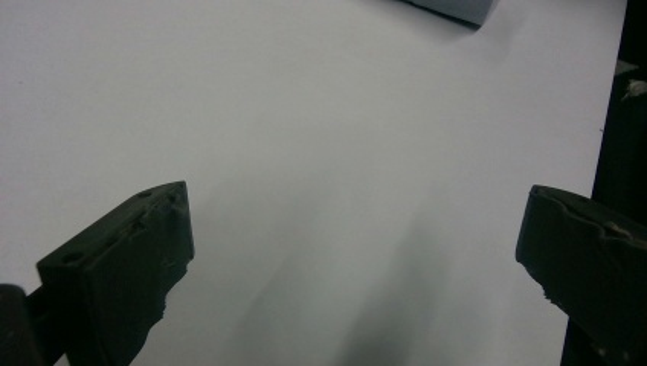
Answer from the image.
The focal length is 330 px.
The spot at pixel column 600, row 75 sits 228 millimetres from the camera.
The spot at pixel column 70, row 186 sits 143 millimetres from the camera.
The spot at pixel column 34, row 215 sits 135 millimetres from the camera.
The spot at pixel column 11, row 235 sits 129 millimetres from the camera.
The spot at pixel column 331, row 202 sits 152 millimetres from the camera.
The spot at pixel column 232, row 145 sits 164 millimetres from the camera.
